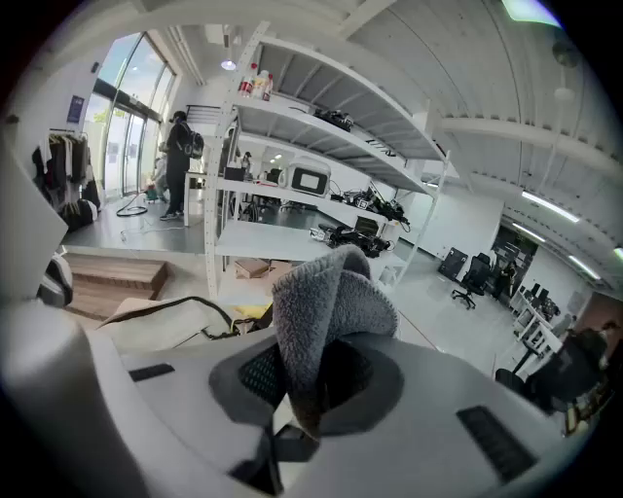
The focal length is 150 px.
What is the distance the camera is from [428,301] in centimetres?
210.3

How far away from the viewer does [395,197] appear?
5.819 ft

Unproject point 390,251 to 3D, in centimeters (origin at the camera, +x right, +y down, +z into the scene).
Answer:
(107.7, -1.5, 182.2)

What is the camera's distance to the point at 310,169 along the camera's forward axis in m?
0.92

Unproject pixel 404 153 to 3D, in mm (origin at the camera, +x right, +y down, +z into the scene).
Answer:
(1169, -1234, 1435)

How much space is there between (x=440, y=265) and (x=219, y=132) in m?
5.63

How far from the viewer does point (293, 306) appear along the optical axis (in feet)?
0.21

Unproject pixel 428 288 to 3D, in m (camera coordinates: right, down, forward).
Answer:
(2.476, 0.749, 2.541)

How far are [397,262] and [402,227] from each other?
0.49 m

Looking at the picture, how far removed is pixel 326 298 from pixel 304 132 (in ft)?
3.67

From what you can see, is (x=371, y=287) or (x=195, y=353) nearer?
(x=195, y=353)

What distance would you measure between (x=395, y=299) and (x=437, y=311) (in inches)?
34.24

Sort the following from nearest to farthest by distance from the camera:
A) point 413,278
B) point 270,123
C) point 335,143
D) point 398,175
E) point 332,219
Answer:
point 270,123, point 335,143, point 398,175, point 413,278, point 332,219

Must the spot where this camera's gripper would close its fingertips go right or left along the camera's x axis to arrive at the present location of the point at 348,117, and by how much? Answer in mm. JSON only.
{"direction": "right", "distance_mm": 231}

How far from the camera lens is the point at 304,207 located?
5198mm

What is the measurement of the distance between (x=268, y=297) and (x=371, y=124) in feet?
6.13

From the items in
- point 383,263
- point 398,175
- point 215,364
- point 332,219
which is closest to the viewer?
point 215,364

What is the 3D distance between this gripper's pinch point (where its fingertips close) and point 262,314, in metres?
0.26

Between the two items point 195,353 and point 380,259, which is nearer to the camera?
point 195,353

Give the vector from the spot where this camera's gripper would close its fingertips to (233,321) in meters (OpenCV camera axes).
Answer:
(-0.154, 0.091, 0.165)

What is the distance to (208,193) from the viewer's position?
0.61 m

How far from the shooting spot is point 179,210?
6.721 ft

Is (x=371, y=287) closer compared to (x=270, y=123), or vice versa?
(x=371, y=287)

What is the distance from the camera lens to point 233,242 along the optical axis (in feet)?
2.85

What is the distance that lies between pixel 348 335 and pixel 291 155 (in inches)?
249.71

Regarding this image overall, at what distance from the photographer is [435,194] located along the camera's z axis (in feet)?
4.07

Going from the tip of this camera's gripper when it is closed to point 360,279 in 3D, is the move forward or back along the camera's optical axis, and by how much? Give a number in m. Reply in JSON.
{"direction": "back", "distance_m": 0.024}
